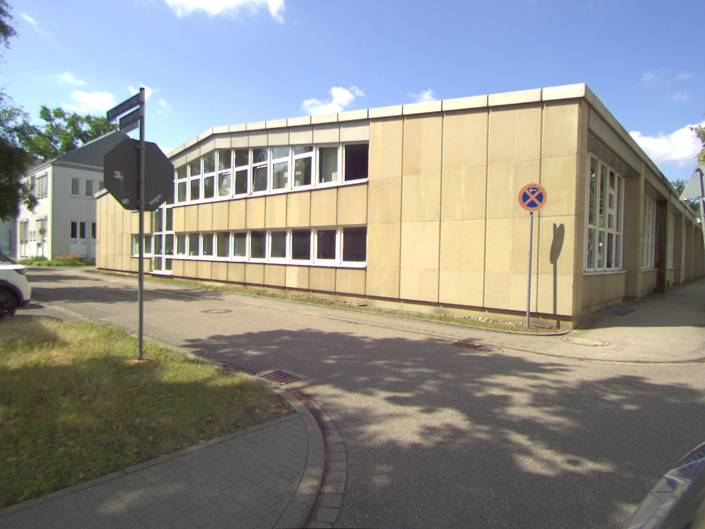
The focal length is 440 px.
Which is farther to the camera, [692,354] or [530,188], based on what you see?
[530,188]

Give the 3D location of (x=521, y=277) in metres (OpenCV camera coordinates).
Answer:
(3.85, 0.29, 10.28)

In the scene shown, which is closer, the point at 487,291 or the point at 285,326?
the point at 285,326

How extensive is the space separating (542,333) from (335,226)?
724 centimetres

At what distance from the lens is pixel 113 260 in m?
25.9

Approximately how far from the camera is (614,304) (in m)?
13.9

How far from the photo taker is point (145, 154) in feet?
18.5

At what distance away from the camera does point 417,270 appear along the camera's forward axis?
12022mm

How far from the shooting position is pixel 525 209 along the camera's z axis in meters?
10.1

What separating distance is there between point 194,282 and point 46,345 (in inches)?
552

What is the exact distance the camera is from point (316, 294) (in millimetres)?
14665

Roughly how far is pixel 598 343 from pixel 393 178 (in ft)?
21.5

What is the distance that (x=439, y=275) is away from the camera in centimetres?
1163

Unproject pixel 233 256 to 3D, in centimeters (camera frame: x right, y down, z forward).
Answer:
(-496, -33, 1798)

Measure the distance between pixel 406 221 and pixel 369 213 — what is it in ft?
4.51

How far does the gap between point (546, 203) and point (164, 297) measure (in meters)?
11.5

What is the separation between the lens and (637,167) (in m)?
14.4

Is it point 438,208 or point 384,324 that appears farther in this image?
point 438,208

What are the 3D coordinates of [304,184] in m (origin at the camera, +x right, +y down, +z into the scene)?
(-1.96, -3.13, 17.71)

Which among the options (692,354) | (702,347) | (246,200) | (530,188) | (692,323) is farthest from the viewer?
(246,200)

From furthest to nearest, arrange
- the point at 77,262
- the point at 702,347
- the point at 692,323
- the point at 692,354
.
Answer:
the point at 77,262, the point at 692,323, the point at 702,347, the point at 692,354

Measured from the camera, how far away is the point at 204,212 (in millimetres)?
19135

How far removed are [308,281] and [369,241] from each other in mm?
2937
